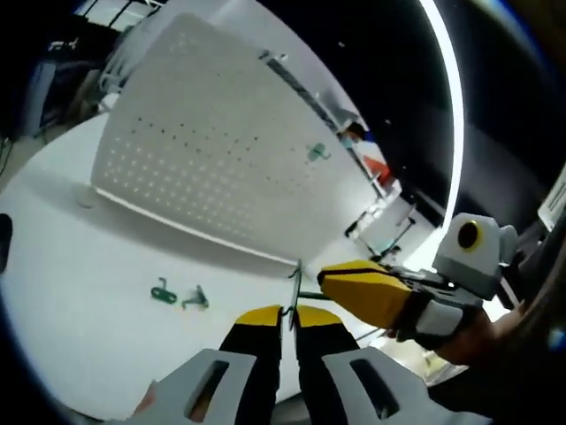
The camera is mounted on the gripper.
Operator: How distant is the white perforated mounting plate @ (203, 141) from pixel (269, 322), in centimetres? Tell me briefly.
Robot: A string stretched from pixel (269, 322) to the white perforated mounting plate @ (203, 141) would measure 31.0 cm.
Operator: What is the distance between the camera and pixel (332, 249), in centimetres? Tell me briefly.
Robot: Along the camera's viewing axis, pixel (332, 249) is 117.0 cm out.
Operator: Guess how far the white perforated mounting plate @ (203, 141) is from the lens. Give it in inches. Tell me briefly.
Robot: The range from the camera to the white perforated mounting plate @ (203, 141) is 11.5 in.
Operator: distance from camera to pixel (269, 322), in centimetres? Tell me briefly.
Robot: In camera coordinates, pixel (269, 322) has a depth of 8.5 cm.
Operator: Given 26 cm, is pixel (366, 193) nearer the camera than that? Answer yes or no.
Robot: No.
